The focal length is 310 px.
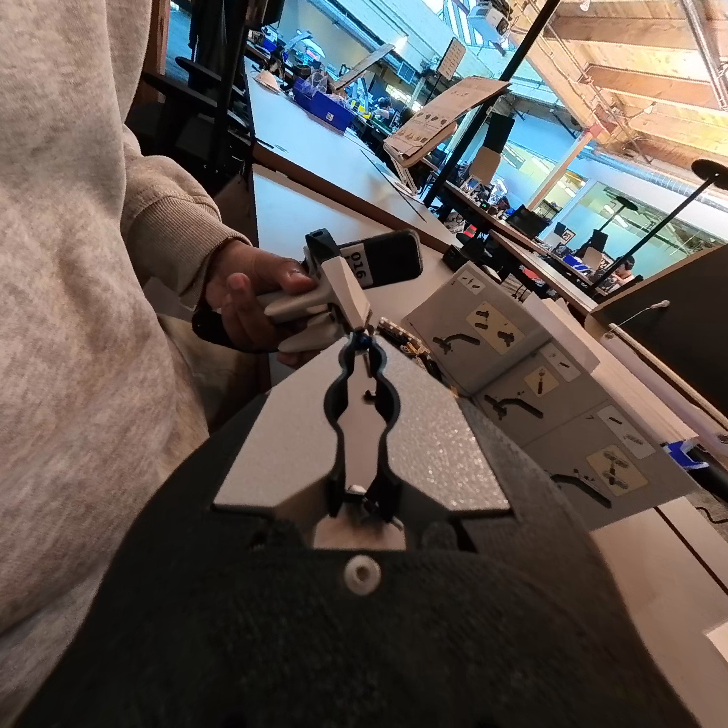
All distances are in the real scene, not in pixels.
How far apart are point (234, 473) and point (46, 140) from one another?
169 mm

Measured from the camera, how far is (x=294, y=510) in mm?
65

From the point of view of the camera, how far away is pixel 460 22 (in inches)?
190.19

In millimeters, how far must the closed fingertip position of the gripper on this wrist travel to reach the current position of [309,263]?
121

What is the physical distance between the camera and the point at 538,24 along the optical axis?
4.229 ft

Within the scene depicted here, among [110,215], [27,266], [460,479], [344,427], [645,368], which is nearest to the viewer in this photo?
[460,479]

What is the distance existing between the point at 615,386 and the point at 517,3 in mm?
7488

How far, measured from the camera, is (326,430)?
0.082 meters

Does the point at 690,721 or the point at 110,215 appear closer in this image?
the point at 690,721

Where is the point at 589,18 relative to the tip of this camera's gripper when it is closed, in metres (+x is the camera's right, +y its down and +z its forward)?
(3.342, -5.110, 4.376)

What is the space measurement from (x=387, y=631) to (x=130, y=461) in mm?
127

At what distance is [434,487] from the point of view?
2.67 inches

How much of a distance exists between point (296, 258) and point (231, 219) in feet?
1.069

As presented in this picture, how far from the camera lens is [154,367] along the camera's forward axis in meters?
0.157

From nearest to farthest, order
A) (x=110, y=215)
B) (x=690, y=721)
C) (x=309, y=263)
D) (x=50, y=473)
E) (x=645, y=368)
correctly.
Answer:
1. (x=690, y=721)
2. (x=50, y=473)
3. (x=110, y=215)
4. (x=309, y=263)
5. (x=645, y=368)

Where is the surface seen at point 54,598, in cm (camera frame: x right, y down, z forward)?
(-10.8, 8.2, 10.7)

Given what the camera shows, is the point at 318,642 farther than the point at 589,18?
No

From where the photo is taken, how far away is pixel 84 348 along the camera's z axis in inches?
5.53

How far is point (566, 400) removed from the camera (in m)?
0.340

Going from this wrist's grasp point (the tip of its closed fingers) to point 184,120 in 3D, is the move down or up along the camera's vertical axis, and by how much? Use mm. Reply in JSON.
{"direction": "up", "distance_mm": 620}

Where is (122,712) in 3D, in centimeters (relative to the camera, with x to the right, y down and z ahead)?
(-3.0, 4.3, 3.7)

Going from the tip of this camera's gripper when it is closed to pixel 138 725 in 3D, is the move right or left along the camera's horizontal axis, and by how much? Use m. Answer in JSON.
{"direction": "left", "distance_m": 0.027}

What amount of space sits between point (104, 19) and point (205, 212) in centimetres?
13.1

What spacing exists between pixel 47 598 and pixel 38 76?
0.621ft

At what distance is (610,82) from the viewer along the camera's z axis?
487.6 cm

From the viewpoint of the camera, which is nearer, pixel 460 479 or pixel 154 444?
pixel 460 479

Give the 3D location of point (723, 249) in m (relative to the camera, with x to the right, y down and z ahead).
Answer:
(0.554, -0.176, 0.471)
